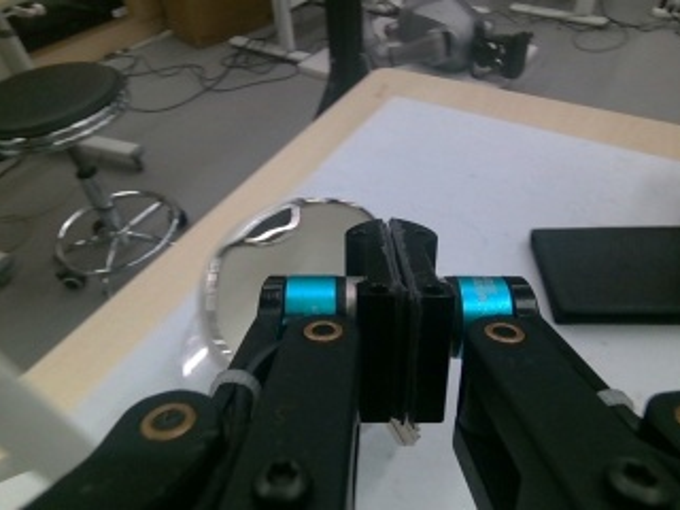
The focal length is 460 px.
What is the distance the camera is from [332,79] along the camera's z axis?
4.667ft

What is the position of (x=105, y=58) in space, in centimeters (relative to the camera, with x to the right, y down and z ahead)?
(-119.5, -100.1, 235.0)

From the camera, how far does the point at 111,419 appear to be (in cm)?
30.8

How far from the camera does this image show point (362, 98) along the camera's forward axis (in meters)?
0.65

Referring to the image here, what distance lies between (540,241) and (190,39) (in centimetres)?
245.9

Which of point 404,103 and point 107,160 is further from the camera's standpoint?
point 107,160

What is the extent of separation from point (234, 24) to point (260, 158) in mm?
1186

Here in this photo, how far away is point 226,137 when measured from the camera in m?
1.76

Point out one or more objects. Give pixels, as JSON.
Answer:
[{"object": "bowl", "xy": [253, 287]}]

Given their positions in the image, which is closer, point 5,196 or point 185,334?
point 185,334

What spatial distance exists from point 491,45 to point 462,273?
1.73m

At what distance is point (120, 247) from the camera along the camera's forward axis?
4.227 feet

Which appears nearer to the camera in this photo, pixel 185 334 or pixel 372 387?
pixel 372 387

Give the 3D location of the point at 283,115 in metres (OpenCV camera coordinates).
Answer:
(-0.224, -0.556, 1.845)

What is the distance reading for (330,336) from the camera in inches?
2.85

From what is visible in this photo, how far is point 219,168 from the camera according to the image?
1614 mm

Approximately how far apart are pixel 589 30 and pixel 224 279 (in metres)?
2.72

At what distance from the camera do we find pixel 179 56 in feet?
7.60
